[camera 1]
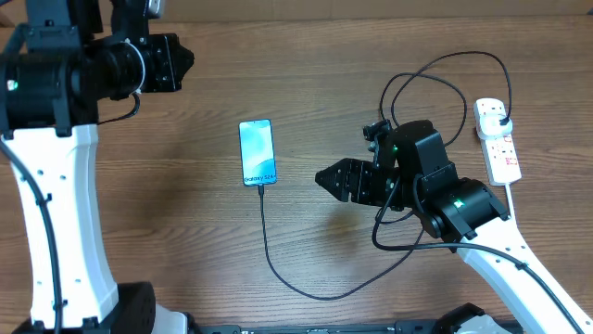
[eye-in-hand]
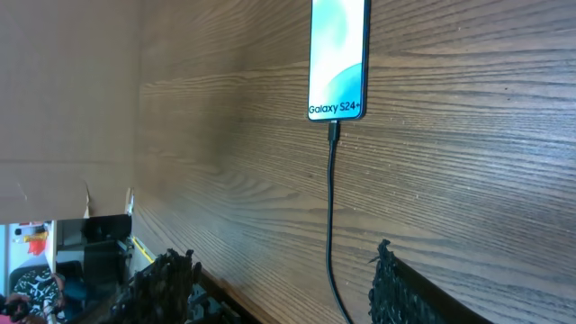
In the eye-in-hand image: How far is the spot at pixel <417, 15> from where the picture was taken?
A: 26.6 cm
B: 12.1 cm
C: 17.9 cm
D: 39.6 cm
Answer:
A
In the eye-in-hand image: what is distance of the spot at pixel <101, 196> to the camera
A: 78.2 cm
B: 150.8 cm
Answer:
A
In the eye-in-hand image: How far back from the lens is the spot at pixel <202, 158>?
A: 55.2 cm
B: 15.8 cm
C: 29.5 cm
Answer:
A
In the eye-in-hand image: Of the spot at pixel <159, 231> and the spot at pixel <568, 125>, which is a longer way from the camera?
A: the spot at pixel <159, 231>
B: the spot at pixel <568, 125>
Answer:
A
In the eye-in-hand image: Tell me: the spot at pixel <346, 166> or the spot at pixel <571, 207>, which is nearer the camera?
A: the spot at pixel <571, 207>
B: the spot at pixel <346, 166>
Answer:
A
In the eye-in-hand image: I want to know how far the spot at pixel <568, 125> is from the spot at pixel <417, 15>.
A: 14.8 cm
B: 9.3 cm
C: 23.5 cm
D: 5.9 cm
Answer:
A
